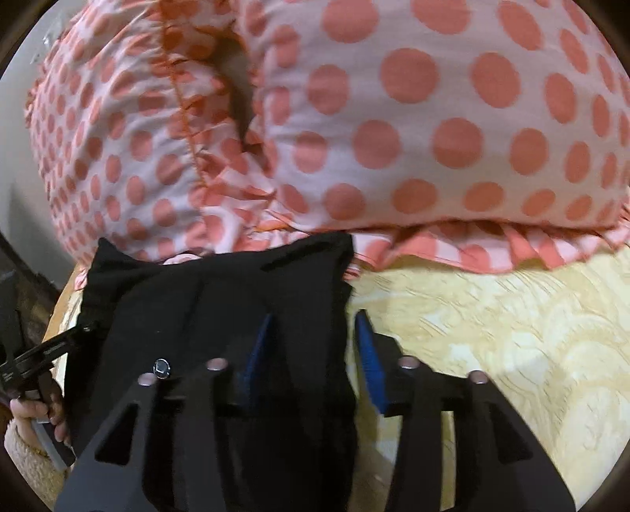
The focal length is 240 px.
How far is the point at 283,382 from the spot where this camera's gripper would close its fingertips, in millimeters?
40

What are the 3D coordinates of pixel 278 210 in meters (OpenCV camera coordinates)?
(-0.029, -0.039, 0.187)

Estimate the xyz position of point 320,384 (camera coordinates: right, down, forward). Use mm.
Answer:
(2, 53, 95)

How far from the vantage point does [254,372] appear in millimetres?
79

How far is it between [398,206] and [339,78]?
74mm

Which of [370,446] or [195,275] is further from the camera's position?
[195,275]

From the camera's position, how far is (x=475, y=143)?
0.085 m

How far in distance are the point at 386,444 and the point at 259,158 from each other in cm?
23.8

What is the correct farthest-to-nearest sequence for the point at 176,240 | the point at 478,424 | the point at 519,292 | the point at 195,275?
the point at 176,240 > the point at 195,275 > the point at 519,292 > the point at 478,424

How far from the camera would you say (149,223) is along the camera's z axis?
0.607ft

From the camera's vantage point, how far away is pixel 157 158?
0.157 metres

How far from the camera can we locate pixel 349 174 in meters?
0.125

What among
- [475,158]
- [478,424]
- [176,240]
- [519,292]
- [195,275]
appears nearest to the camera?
[478,424]

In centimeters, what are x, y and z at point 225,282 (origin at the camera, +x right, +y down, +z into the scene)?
(-5.6, 1.4, 14.5)

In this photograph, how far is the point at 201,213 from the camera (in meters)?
0.182

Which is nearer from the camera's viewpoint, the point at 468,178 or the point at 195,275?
the point at 468,178

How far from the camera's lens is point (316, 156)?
0.421 ft

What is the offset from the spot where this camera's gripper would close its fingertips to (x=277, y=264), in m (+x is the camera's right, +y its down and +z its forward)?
(-0.022, -0.034, 0.009)

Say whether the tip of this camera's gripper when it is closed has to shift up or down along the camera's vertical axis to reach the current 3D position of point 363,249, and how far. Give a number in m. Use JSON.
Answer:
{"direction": "up", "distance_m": 0.043}

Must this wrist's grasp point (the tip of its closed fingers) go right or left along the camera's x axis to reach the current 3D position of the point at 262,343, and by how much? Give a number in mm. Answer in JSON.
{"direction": "left", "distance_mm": 23}

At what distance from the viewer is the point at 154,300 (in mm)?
151

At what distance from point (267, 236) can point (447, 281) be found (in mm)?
132

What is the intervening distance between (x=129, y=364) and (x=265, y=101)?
20.1cm

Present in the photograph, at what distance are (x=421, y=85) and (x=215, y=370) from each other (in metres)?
0.137

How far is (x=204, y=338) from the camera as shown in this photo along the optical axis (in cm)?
12.4

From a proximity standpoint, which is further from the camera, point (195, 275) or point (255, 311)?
point (195, 275)

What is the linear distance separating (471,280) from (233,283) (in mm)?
148
